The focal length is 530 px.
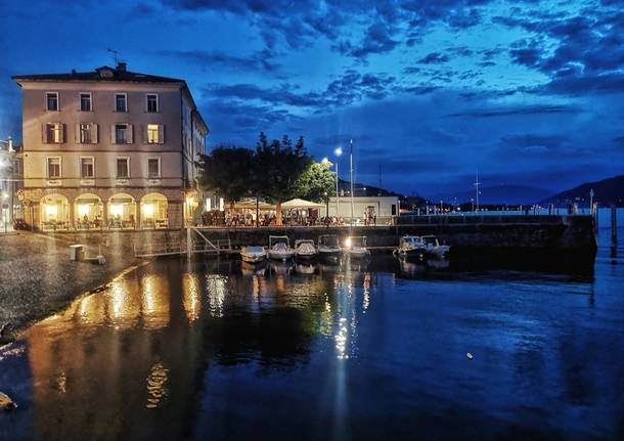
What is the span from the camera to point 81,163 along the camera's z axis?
56031mm

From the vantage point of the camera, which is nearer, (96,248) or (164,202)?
(96,248)

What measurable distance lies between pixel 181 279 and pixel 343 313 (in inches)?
655

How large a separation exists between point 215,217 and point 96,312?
36.1 meters

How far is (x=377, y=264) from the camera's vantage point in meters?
50.7

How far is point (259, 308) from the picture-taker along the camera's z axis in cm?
2842

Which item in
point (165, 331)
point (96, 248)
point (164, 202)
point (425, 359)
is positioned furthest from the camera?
point (164, 202)

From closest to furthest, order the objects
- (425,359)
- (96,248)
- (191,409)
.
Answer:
(191,409)
(425,359)
(96,248)

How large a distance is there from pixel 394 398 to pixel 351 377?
7.23 feet

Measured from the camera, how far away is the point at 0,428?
12.8 metres

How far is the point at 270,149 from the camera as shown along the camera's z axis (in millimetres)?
64000

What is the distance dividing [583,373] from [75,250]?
36.2 metres

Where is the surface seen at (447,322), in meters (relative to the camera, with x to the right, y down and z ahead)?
(6.30, 4.76, 24.73)

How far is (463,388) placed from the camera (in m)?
15.7

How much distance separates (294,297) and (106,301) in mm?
10560

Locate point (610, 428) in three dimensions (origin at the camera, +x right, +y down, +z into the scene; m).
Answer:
(7.41, 5.16, 13.23)

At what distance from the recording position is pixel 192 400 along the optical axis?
48.4ft

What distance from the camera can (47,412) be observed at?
13758 millimetres

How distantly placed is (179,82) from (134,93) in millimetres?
4941

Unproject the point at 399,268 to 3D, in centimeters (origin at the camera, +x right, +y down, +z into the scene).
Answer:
(779, 428, 4741)

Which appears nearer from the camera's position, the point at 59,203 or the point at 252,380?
the point at 252,380

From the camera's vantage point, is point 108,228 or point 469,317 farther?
point 108,228

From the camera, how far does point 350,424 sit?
528 inches
